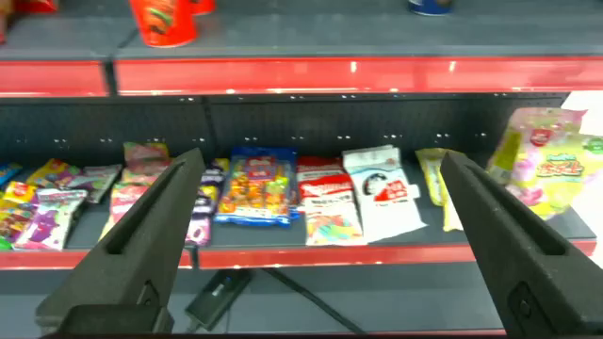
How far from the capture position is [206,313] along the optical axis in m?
0.912

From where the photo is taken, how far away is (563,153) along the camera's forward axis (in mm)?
625

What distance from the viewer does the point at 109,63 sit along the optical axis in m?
0.355

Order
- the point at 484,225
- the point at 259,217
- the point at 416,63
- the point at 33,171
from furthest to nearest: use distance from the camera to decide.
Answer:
the point at 33,171 → the point at 259,217 → the point at 416,63 → the point at 484,225

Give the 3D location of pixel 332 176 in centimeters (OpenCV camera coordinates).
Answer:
(7.3, 0.2, 73.5)

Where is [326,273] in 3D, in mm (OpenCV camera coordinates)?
(82, 319, 1010)

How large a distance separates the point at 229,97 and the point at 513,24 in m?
0.555

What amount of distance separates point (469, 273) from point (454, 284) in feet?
0.240

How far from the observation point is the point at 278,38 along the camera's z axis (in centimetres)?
38.9

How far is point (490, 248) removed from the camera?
97 millimetres

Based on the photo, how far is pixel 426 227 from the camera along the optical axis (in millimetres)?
685

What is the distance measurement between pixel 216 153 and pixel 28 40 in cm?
45.8

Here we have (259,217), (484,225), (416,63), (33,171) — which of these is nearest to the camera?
(484,225)

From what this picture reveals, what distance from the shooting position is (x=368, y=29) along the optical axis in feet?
1.347

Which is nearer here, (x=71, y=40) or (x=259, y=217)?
(x=71, y=40)

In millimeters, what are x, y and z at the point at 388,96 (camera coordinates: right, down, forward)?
(209, -190, 738)

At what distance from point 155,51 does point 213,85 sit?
0.081m

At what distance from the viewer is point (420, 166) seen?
81.4cm

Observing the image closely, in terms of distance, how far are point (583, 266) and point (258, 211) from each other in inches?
24.44

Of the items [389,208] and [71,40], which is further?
[389,208]

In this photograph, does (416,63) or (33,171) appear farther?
(33,171)

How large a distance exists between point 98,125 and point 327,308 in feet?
2.675

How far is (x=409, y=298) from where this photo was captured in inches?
38.38
